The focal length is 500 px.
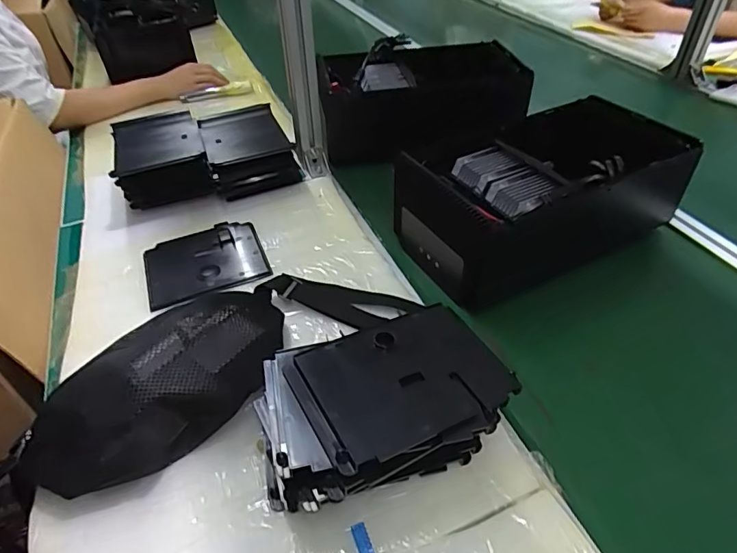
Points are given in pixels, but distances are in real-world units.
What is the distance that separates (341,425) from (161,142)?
0.616 meters

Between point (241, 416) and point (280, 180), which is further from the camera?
point (280, 180)

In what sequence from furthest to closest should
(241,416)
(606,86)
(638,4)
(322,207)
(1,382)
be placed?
(638,4) → (606,86) → (322,207) → (1,382) → (241,416)

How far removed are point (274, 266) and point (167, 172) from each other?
22.5 cm

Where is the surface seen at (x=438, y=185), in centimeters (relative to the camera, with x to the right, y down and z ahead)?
(8.4, -10.8, 59.1)

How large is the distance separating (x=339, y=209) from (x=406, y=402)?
16.53 inches

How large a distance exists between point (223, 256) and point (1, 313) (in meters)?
0.686

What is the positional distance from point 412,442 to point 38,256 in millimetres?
1025

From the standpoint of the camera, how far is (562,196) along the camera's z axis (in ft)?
1.806

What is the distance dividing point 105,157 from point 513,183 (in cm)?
78.7

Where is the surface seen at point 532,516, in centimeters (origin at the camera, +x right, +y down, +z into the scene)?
(13.8, 20.1, 41.8)

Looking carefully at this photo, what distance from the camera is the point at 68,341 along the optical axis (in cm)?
61.2

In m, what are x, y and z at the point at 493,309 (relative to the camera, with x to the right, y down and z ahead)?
(0.159, 0.042, 0.632)

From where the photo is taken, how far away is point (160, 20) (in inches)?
46.75

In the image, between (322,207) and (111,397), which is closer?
(111,397)

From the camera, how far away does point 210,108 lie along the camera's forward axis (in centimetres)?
115.0

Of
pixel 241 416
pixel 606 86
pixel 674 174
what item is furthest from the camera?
pixel 606 86

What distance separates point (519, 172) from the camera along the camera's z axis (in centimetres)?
63.4

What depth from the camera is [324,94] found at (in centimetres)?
80.7

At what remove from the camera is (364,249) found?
0.683m

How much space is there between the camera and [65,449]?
42.5 cm

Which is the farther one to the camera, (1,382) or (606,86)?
(606,86)

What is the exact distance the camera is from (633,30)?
54.55 inches
